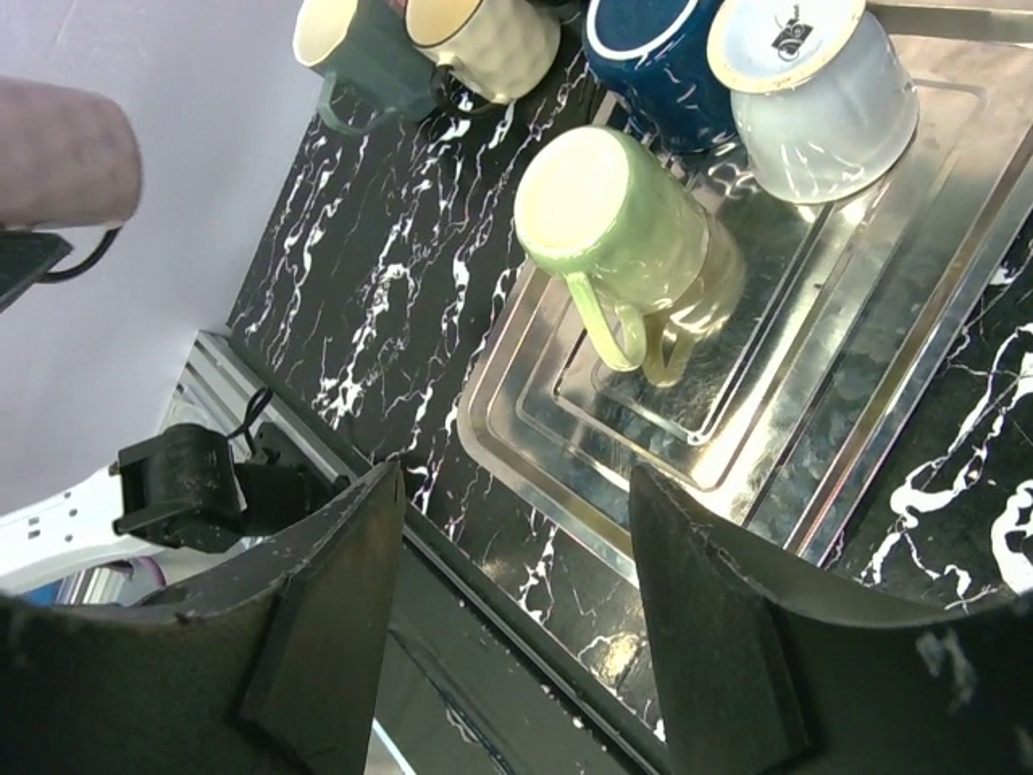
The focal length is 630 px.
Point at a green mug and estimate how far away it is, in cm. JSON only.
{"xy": [604, 218], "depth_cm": 31.5}
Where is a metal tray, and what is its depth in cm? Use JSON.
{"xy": [777, 427], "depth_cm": 33.5}
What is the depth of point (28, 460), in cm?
69.0
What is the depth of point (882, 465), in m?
0.30
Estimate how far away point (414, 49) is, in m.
0.49
